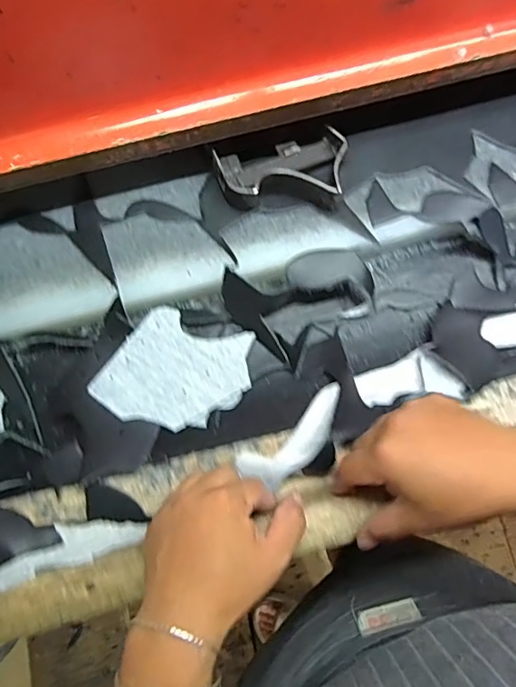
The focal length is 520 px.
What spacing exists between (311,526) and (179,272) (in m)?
0.236

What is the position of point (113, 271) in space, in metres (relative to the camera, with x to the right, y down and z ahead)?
(-0.126, -0.062, 0.450)

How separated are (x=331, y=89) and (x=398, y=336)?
0.217 metres

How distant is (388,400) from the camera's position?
1.425ft

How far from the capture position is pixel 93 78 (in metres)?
0.369

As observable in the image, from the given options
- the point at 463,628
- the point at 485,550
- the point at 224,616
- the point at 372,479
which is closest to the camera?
the point at 463,628

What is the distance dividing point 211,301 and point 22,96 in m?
0.218

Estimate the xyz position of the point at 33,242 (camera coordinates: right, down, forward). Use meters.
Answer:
(-0.200, -0.090, 0.461)

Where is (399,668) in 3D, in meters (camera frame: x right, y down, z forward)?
(0.071, 0.162, 0.257)

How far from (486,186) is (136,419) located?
14.86 inches

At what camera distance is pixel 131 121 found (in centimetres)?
40.9

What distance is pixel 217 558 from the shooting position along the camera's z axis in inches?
12.55

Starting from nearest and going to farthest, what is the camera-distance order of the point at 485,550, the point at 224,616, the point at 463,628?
the point at 463,628 → the point at 224,616 → the point at 485,550

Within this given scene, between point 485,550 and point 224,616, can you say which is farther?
point 485,550

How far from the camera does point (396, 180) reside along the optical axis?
1.553 ft

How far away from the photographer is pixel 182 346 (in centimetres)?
46.0

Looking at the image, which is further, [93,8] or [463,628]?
[93,8]

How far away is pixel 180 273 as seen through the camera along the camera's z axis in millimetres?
454

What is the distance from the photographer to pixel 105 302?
44.6cm

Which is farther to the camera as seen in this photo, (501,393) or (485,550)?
(485,550)

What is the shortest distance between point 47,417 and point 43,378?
36 mm

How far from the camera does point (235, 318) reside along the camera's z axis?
0.473 metres

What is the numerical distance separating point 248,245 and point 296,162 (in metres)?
0.086
